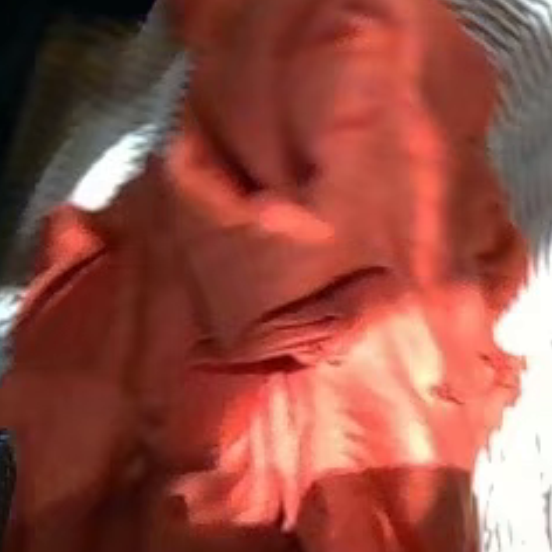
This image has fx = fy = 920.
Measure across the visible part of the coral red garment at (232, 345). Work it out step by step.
True size: about 13.2 cm
Edge pixels: (19, 324), (515, 374)
Size in pixels = sqrt((515 - 19)^2 + (374 - 324)^2) = 499 px
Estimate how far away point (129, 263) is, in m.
0.228
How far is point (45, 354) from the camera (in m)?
0.219
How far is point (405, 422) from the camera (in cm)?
21.3
